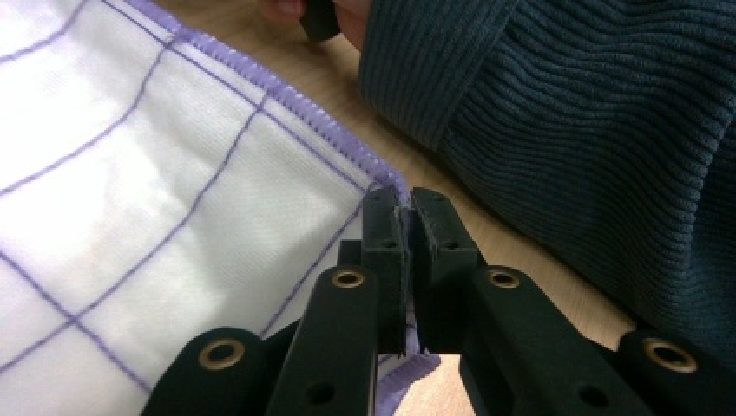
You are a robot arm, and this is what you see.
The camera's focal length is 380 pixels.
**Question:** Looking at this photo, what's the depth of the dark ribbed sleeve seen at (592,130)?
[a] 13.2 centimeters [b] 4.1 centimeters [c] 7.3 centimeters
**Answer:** a

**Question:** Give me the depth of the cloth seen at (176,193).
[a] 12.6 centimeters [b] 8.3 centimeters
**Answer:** a

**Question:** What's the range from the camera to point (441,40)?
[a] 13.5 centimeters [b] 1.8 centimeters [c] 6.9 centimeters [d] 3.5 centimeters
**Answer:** a

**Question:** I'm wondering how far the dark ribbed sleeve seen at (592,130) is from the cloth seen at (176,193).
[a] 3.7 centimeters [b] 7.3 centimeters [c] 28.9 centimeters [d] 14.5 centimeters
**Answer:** d

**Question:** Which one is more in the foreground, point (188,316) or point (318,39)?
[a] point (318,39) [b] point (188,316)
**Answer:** b

